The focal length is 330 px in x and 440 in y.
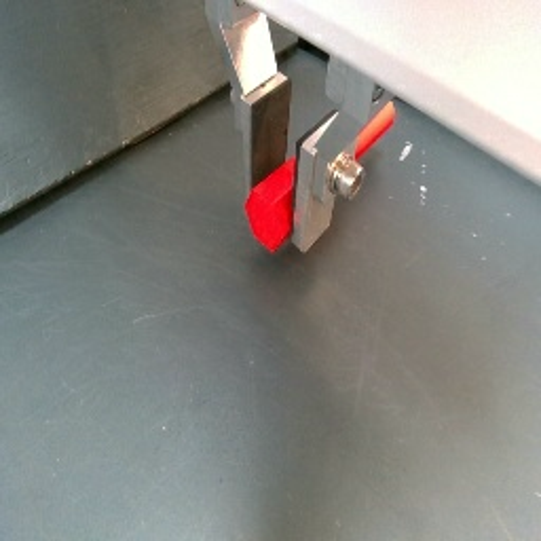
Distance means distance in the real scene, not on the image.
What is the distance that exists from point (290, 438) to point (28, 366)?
0.105 metres

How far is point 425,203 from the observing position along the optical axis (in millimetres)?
179

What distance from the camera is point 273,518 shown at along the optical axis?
104 millimetres

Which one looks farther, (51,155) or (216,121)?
(216,121)

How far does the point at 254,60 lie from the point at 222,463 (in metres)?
0.114

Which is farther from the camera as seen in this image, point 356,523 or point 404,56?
point 356,523

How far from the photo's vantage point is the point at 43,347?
0.440ft

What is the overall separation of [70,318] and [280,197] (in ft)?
0.321

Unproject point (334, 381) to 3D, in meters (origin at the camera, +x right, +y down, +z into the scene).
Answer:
(0.027, 0.031, 0.127)

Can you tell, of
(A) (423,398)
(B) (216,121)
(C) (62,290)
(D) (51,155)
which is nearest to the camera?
(A) (423,398)

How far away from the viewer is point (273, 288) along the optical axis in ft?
0.491

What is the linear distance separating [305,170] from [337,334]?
0.052 metres

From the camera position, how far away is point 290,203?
145mm

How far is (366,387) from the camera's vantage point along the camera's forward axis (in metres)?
0.126

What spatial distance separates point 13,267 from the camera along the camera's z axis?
15.6 cm

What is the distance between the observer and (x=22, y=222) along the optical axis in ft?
0.563

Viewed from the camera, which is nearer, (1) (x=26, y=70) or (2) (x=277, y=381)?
(2) (x=277, y=381)

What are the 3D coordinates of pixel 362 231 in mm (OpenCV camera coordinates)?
(50, -16, 168)

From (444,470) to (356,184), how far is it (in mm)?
79

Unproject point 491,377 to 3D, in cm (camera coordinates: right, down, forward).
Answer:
(8.9, 3.1, 12.8)

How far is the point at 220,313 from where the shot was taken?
0.143 metres

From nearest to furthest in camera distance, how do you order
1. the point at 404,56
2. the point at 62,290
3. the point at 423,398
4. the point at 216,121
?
the point at 404,56 → the point at 423,398 → the point at 62,290 → the point at 216,121
